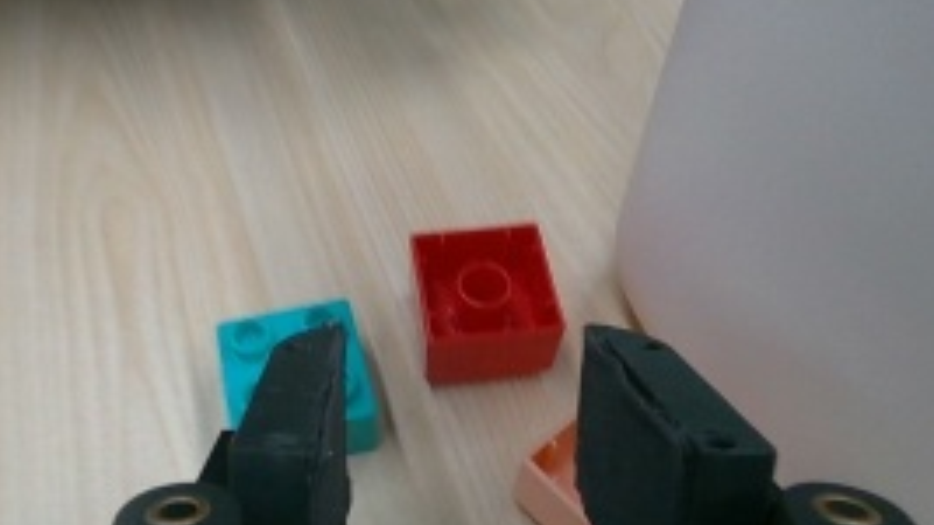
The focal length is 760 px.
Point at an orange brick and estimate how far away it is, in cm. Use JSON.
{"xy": [557, 495], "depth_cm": 14.9}
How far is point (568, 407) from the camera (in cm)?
18.5
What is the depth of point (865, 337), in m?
0.11
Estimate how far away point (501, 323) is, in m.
0.18
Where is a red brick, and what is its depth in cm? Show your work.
Location: (487, 306)
Edge pixels: (481, 229), (499, 378)
Size in pixels = √((499 - 481)² + (378 - 229)²) = 150 px
True size ≈ 3.6 cm
Depth = focal length × true size / size in pixels = 760 × 3.6 / 150 = 18.2 cm
